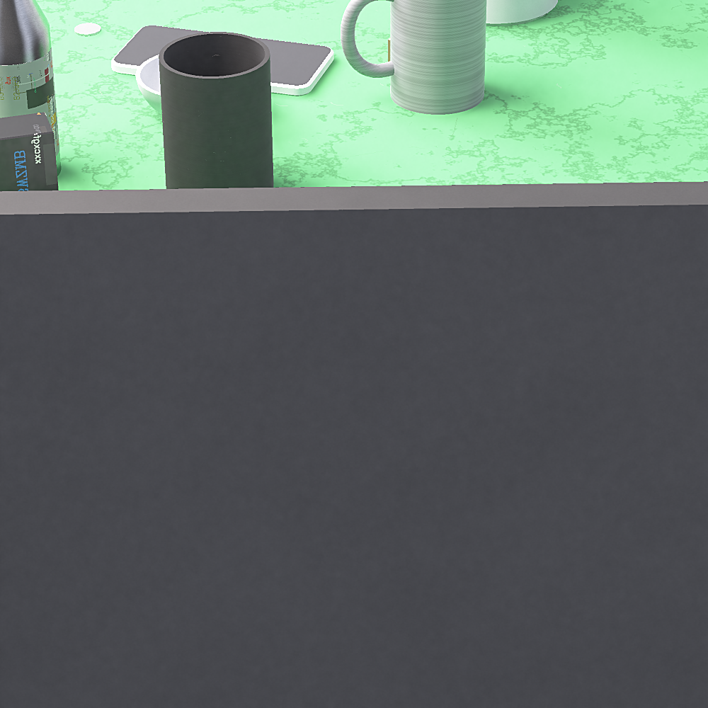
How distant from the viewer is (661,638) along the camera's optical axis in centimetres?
106.7

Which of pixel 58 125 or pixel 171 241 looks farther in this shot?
pixel 58 125

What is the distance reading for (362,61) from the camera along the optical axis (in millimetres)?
1620

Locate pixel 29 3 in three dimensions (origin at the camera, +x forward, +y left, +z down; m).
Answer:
(1.485, 0.206, -0.223)

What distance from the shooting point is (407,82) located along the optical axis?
5.316ft

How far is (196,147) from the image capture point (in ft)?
4.841

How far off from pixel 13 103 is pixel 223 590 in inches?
21.69

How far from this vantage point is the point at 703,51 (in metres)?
1.710

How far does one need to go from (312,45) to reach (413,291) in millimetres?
765

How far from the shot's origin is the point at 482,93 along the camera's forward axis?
1.641 meters

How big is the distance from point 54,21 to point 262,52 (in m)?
0.325

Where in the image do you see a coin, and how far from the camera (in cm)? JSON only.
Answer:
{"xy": [87, 29], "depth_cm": 174.6}

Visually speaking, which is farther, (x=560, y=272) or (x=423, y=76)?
(x=423, y=76)

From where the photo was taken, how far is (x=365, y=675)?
3.528ft

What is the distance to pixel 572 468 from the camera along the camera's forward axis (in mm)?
1016

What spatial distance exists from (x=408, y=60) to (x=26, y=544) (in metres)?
0.671

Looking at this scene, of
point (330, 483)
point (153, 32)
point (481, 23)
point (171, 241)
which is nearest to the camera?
point (171, 241)

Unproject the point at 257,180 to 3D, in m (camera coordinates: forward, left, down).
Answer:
(1.499, 0.062, -0.111)
